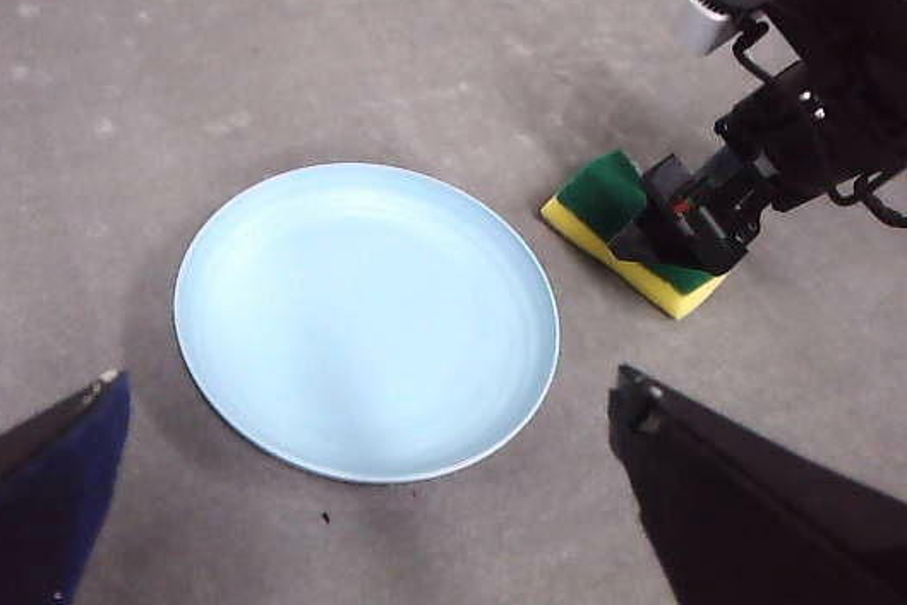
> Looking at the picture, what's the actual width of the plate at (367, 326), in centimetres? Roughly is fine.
Around 20 centimetres.
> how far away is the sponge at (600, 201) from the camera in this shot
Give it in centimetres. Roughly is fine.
Around 46 centimetres.
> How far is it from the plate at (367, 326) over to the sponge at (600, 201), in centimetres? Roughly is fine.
Around 16 centimetres.
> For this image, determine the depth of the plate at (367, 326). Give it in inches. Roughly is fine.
Around 17 inches.
